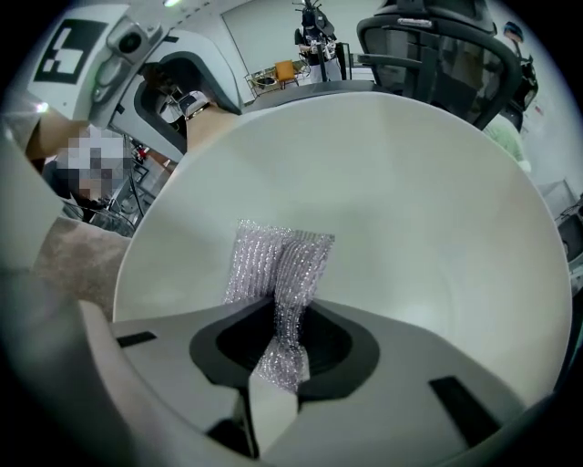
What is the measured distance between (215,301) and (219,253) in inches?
1.88

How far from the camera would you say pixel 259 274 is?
0.363 feet

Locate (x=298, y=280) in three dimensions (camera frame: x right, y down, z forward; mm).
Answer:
(6, 36, 94)

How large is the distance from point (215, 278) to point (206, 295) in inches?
0.85

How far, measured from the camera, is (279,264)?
105 mm

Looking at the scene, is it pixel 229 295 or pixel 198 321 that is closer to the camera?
pixel 198 321

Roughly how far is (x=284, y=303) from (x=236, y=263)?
0.170ft

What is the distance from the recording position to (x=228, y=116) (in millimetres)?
96

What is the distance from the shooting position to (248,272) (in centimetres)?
11.1

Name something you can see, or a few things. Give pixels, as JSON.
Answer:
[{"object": "silver mesh scrubber", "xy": [278, 270]}]

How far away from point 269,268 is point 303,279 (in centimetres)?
3.2

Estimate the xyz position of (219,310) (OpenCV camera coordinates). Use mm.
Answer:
(-44, 50, 72)

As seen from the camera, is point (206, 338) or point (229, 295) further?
point (229, 295)

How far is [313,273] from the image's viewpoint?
9.4 centimetres

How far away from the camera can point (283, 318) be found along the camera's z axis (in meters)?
0.092

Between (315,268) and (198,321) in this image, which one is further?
(315,268)

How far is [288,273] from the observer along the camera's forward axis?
9.8cm

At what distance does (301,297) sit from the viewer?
0.295 feet
